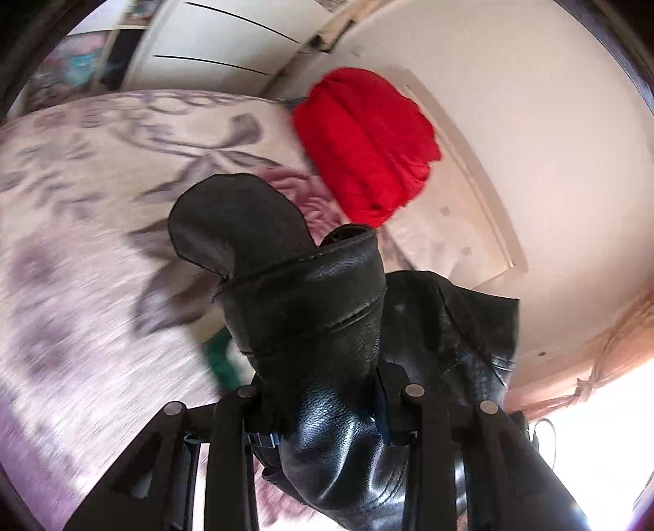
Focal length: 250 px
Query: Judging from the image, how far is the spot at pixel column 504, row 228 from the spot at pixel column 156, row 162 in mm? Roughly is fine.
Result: 1430
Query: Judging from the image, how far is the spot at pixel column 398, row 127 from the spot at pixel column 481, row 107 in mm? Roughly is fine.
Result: 674
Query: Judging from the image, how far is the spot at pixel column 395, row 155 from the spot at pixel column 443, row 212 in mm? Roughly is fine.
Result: 571
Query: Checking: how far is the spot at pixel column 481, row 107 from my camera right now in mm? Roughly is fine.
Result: 866
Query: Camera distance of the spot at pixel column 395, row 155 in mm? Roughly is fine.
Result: 701
